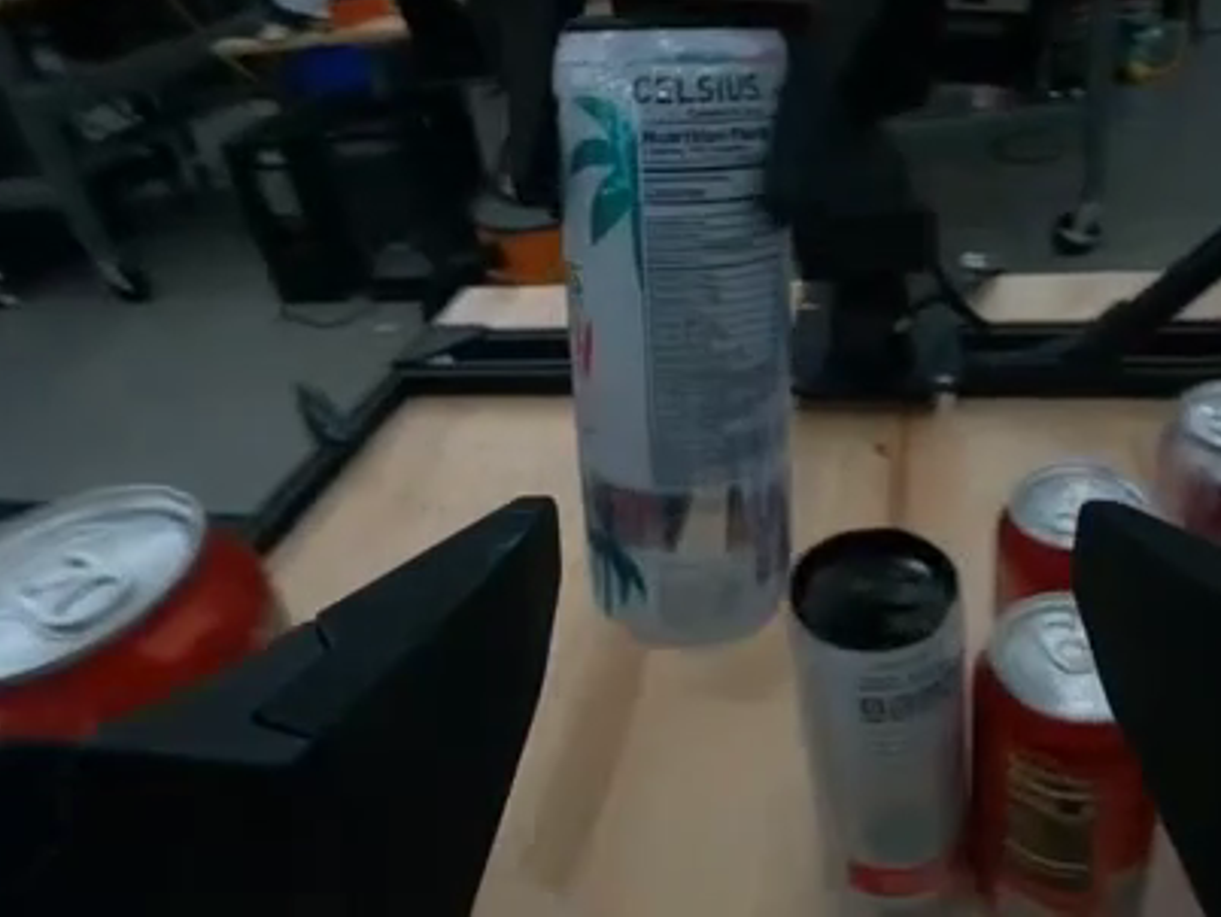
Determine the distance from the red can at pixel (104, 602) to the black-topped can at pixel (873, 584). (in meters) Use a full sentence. The segment joining the red can at pixel (104, 602) and the black-topped can at pixel (873, 584) has a length of 0.213 m.
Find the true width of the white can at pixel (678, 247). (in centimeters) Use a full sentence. The white can at pixel (678, 247) is approximately 5.2 cm in width.
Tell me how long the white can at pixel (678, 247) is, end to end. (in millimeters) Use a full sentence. Along its longest axis, the white can at pixel (678, 247) measures 155 mm.
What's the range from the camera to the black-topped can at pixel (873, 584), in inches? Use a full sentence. The estimated depth of the black-topped can at pixel (873, 584) from the camera is 12.5 in.
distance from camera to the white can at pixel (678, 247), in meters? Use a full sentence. The distance between the lens and the white can at pixel (678, 247) is 0.224 m.
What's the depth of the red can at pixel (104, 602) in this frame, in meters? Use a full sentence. Relative to the camera, the red can at pixel (104, 602) sits at a depth of 0.179 m.
